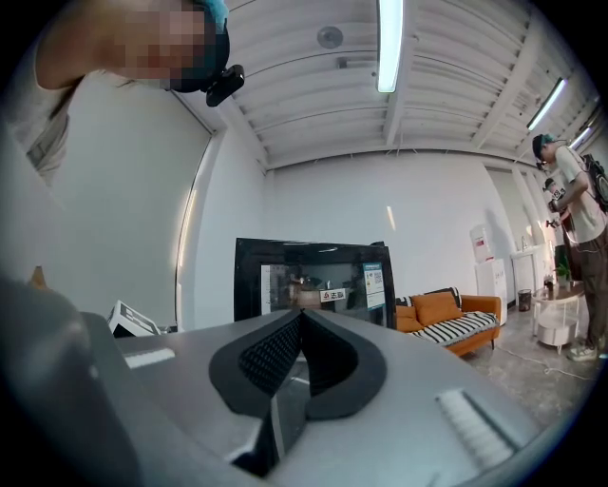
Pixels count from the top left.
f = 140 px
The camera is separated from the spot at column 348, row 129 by 172.5 centimeters.
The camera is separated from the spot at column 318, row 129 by 174.5 centimeters.
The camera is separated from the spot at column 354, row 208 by 180.5 centimeters.
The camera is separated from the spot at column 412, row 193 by 163.6 centimeters.
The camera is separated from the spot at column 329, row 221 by 185.5 centimeters.
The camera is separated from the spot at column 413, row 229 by 154.1 centimeters.
